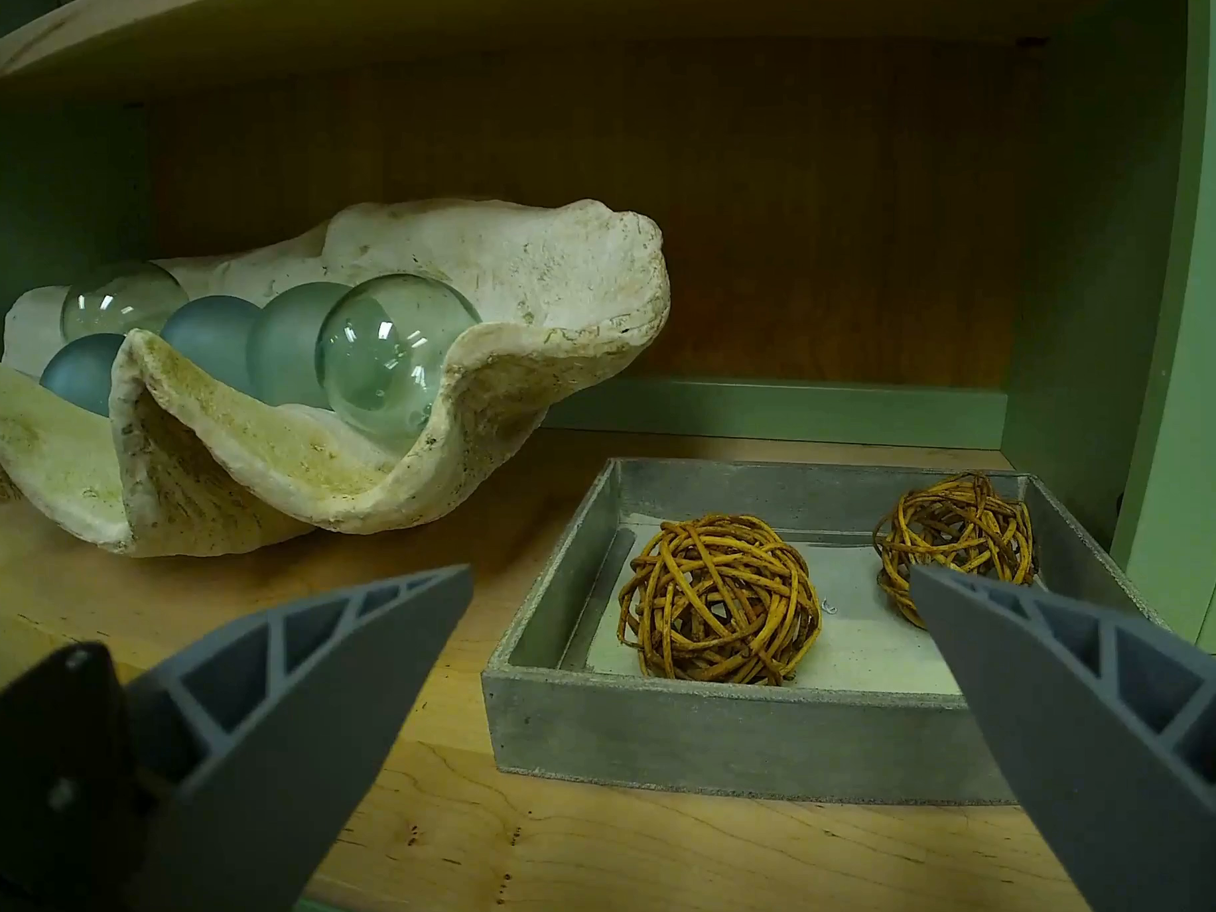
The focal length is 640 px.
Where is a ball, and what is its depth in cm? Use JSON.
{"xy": [386, 341], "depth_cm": 33.8}
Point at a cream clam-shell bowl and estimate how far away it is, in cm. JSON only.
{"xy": [198, 469], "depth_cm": 28.6}
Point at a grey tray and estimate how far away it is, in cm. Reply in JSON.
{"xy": [876, 724], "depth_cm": 21.3}
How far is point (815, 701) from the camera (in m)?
0.21
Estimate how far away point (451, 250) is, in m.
0.45
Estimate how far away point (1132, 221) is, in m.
0.33
